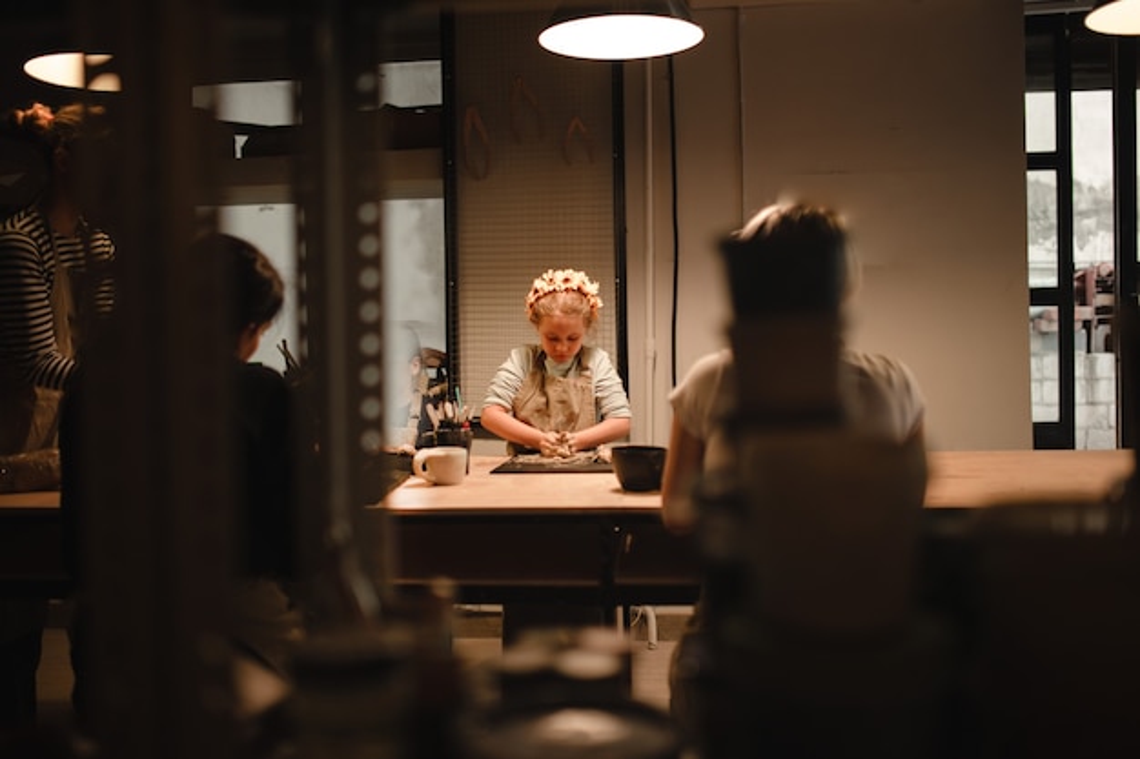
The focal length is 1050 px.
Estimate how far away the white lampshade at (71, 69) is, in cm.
312.4
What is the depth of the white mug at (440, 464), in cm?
309.6
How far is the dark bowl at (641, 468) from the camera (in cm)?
282.6
